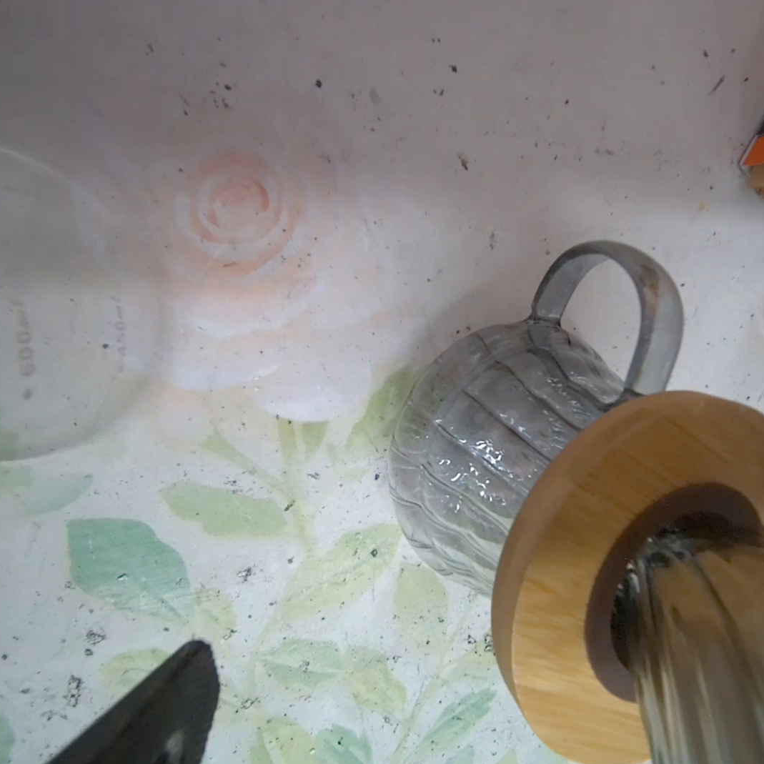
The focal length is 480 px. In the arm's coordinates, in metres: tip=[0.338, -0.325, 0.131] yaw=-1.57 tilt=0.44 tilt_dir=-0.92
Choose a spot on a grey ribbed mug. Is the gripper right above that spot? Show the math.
Grey ribbed mug: at (520, 383)
Where the gripper would land: (348, 469)
Offset right in the image ≈ 0.051 m
Offset up in the image ≈ 0.040 m
Image right, in the arm's axes = (cos(yaw), sin(yaw)) = (cos(-1.57), sin(-1.57)) = (0.001, -1.000)
Image up, in the arm's axes = (-sin(yaw), cos(yaw)) = (1.000, 0.001)
Move = offset right × image right + offset up × image up = 0.051 × (0.001, -1.000) + 0.040 × (1.000, 0.001) = (0.040, -0.051) m
New position = tip + move = (0.338, -0.325) + (0.040, -0.051) = (0.378, -0.376) m
Distance to move = √(0.040² + (-0.051)²) = 0.065 m
Lined up (within 0.02 m)? 0.065 ≥ 0.02, so no
